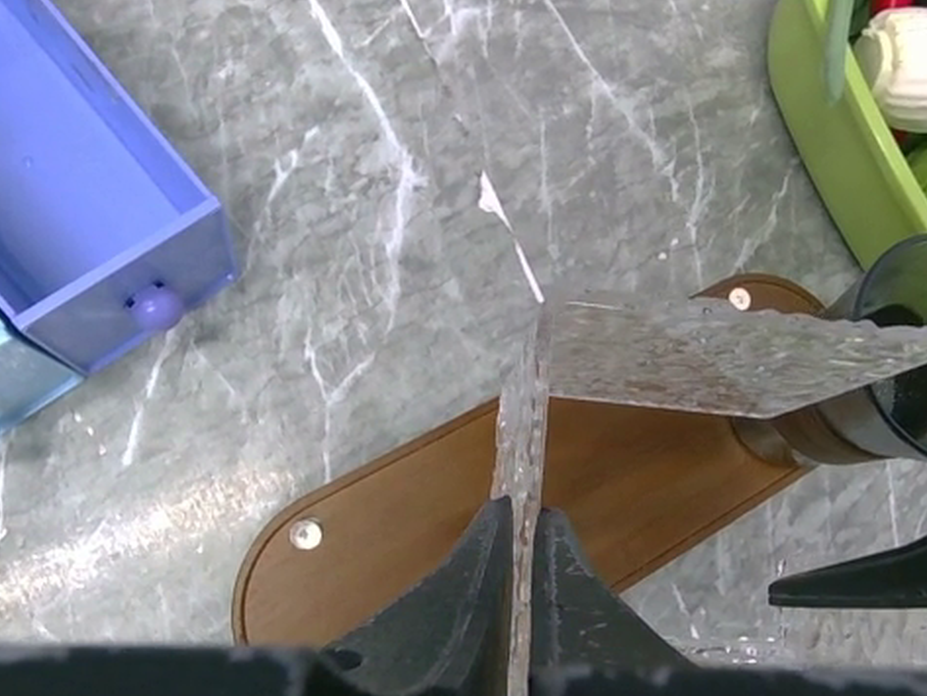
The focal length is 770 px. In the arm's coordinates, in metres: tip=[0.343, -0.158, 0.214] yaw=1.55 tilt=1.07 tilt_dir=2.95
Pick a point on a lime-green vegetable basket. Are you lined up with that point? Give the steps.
Lime-green vegetable basket: at (857, 163)
Where the gripper would land if lowered straight down: (425, 543)
Gap right in the image ~ 0.192 m
Gap up in the image ~ 0.180 m
Image right, in the arm's axes = (cos(yaw), sin(yaw)) = (cos(1.55), sin(1.55)) = (0.021, 1.000)
Image up, in the arm's axes = (-sin(yaw), cos(yaw)) = (-1.000, 0.021)
Move = gap right * image right + gap up * image up = 0.192 * (0.021, 1.000) + 0.180 * (-1.000, 0.021) = (-0.176, 0.196) m
Goal = tip + move = (0.343, -0.158) + (-0.176, 0.196) = (0.167, 0.038) m
Distance to move = sqrt((-0.176)**2 + 0.196**2) = 0.263 m
Lined up (within 0.02 m)? 0.263 >= 0.02, so no
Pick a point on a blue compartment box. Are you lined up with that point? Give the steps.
Blue compartment box: at (73, 212)
Where the gripper would land if lowered straight down: (425, 543)
Gap right in the image ~ -0.147 m
Gap up in the image ~ 0.131 m
Image right, in the arm's axes = (cos(yaw), sin(yaw)) = (cos(1.55), sin(1.55)) = (0.021, 1.000)
Image up, in the arm's axes = (-sin(yaw), cos(yaw)) = (-1.000, 0.021)
Move = gap right * image right + gap up * image up = -0.147 * (0.021, 1.000) + 0.131 * (-1.000, 0.021) = (-0.134, -0.144) m
Goal = tip + move = (0.343, -0.158) + (-0.134, -0.144) = (0.209, -0.302) m
Distance to move = sqrt((-0.134)**2 + (-0.144)**2) = 0.197 m
Lined up (within 0.02 m)? 0.197 >= 0.02, so no
